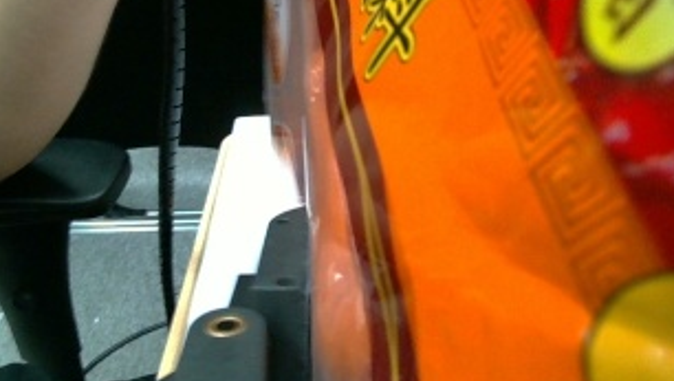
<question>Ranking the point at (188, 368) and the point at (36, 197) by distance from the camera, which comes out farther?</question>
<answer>the point at (36, 197)</answer>
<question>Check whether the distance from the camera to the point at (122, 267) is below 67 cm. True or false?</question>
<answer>false</answer>
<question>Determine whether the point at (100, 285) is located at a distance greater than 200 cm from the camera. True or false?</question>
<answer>false</answer>
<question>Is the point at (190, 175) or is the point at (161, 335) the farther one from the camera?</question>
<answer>the point at (190, 175)</answer>
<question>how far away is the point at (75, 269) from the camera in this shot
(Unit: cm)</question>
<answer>approx. 118.3 cm</answer>
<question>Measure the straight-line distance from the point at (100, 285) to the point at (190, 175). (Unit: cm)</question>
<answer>approx. 48.1 cm</answer>
